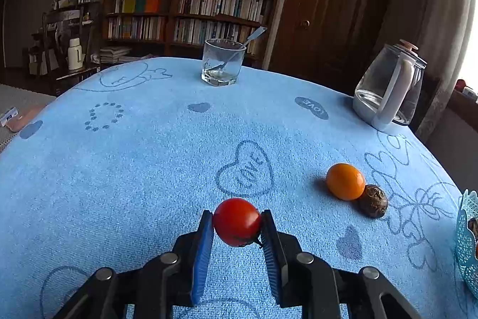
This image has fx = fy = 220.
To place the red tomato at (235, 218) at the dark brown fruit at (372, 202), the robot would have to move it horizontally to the right in the image.
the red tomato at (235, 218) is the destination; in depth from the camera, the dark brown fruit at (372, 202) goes closer
